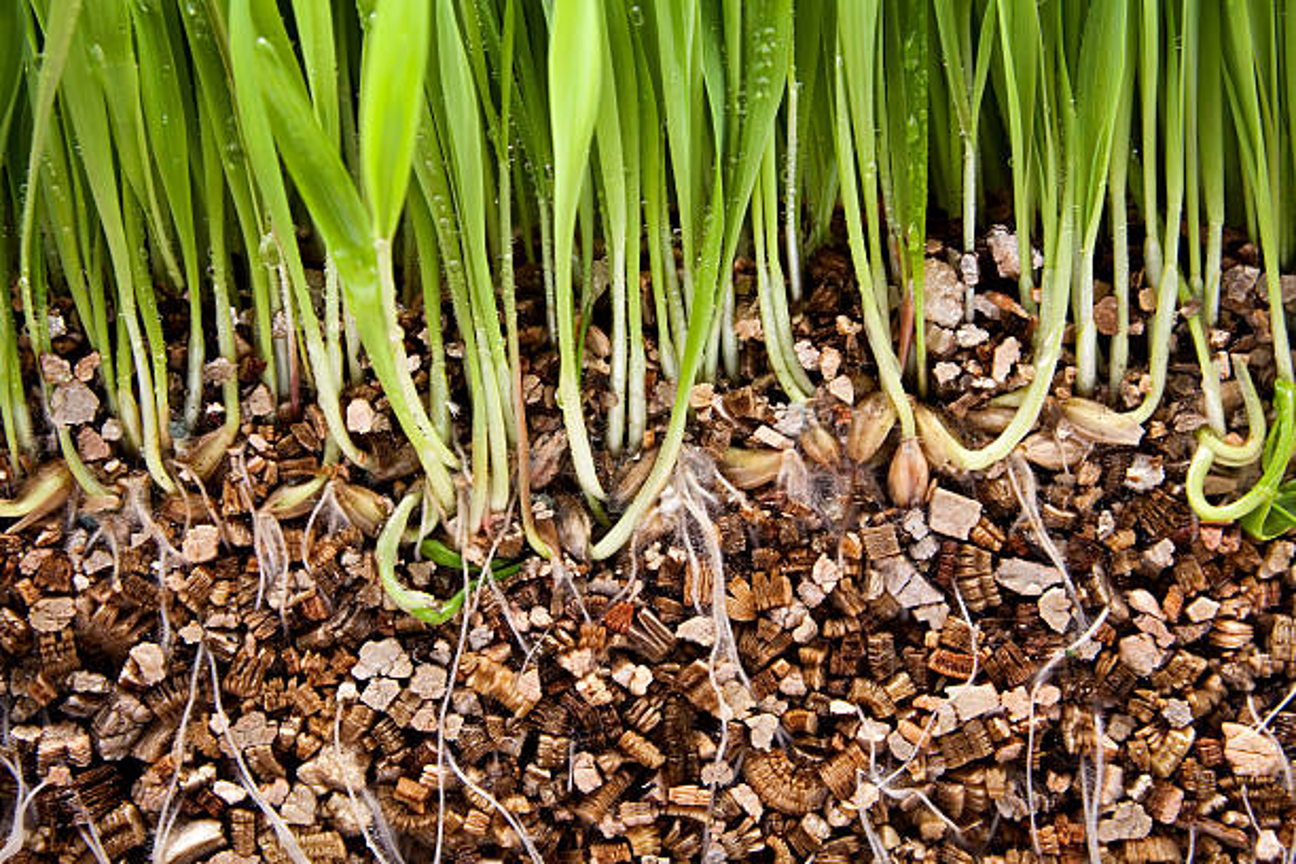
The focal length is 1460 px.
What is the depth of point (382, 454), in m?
0.151
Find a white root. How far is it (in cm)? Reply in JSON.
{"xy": [702, 524], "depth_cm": 14.9}
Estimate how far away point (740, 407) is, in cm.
15.0
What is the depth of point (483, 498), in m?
0.148
